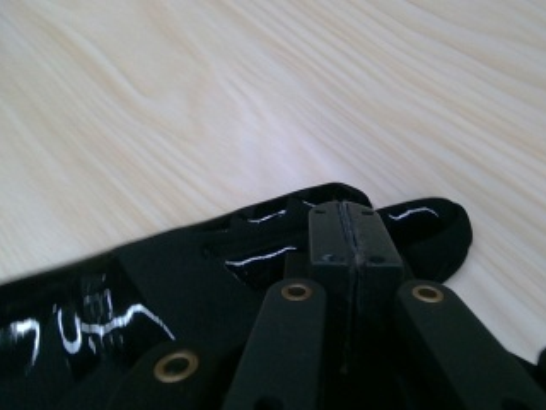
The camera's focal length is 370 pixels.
**Compute the depth difference, point [193, 36] minus point [531, 169]. Use centimeters.**
4.1

**the camera and point [145, 50] more than 9 cm apart?**
Yes

**Depth to point [473, 19], please. Use centimeters.**
16.3

